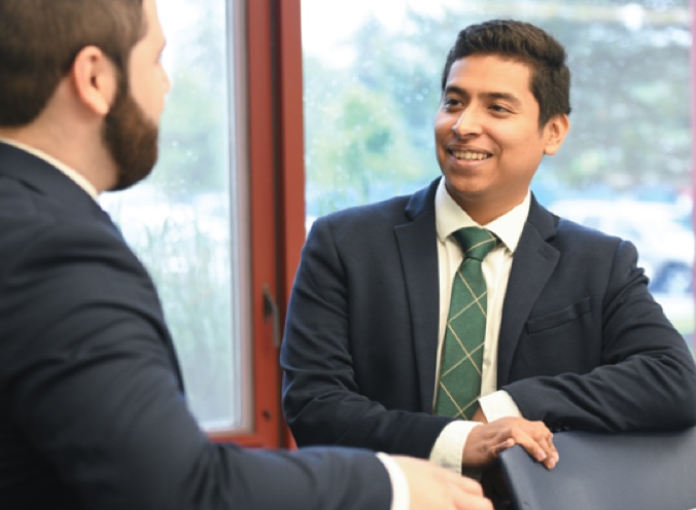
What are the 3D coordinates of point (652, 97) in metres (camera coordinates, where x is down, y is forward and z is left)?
(-0.65, 4.39, -1.25)

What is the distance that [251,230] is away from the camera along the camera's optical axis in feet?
11.5

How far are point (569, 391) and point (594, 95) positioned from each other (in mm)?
2330

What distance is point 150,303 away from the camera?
120 centimetres

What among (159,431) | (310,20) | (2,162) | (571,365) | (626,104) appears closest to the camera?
(159,431)

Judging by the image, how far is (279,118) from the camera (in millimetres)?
3529

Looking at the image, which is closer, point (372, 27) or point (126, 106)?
point (126, 106)

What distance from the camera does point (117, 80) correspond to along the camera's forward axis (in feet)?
4.35

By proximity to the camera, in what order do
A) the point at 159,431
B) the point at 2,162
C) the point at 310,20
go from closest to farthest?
the point at 159,431, the point at 2,162, the point at 310,20

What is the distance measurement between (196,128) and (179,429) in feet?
8.13

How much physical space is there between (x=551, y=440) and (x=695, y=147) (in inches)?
114

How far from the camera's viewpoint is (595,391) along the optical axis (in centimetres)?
218

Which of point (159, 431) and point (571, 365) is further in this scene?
point (571, 365)

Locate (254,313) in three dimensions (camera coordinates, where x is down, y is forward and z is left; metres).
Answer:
(0.19, 3.51, 0.31)

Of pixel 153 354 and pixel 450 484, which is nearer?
pixel 153 354

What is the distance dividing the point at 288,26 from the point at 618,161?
1573 millimetres

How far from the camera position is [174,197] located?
345 cm

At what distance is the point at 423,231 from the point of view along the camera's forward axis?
2.44m

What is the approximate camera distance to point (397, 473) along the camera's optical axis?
1.27 meters

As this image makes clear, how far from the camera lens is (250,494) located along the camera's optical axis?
1.13 m

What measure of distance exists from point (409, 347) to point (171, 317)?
4.38ft

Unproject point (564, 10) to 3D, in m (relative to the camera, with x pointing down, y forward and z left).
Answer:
(-0.96, 4.17, -0.85)

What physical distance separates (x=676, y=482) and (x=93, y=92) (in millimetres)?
1318
